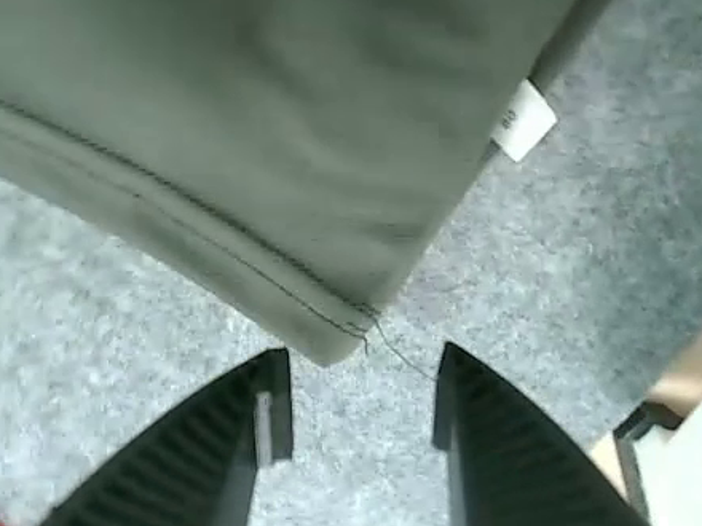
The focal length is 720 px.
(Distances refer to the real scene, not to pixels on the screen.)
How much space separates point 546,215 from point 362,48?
68mm

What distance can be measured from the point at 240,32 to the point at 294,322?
8.2 centimetres

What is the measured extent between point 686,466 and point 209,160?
0.496 feet

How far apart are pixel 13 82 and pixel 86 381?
0.090 meters

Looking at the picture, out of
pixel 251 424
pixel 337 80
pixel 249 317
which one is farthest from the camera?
pixel 249 317

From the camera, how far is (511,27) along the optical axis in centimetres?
18.0

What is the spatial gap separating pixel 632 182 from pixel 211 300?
0.399ft

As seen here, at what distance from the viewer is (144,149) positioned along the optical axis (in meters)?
0.188

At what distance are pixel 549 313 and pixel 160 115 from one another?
0.122 meters

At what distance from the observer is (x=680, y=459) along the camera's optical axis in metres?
0.199

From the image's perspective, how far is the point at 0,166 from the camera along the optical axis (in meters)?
0.188

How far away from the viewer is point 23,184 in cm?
19.1

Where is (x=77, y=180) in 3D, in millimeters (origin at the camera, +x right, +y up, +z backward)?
(-73, 22, -191)

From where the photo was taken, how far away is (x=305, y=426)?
0.225 meters

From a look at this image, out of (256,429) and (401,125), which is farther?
(401,125)

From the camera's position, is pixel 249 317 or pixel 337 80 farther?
pixel 249 317

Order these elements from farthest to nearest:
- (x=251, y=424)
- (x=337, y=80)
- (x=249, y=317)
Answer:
(x=249, y=317), (x=337, y=80), (x=251, y=424)

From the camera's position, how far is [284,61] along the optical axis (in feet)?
0.592

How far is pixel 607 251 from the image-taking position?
0.205 meters

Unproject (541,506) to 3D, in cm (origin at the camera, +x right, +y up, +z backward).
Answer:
(2.4, -3.0, -9.1)

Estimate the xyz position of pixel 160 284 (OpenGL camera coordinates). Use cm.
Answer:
(-5.4, -0.6, -20.4)

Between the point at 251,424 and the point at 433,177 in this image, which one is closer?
the point at 251,424

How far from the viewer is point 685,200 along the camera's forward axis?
0.200 meters
